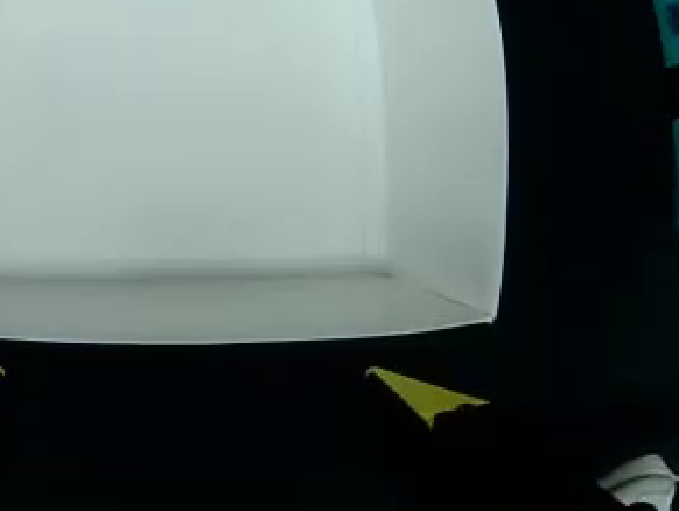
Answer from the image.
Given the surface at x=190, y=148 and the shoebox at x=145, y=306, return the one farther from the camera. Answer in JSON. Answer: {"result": "surface at x=190, y=148"}
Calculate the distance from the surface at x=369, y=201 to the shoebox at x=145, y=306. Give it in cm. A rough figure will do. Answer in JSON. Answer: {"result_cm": 19}
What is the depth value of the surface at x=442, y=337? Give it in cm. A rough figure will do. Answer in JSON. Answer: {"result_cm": 41}
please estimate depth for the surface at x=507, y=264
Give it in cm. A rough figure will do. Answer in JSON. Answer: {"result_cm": 42}
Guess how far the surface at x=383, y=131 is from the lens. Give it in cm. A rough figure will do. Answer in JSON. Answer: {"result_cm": 37}
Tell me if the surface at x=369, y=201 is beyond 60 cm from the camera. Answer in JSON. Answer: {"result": false}
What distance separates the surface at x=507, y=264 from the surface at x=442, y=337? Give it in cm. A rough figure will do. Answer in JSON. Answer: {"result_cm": 8}
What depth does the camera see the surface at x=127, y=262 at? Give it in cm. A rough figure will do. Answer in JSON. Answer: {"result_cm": 32}
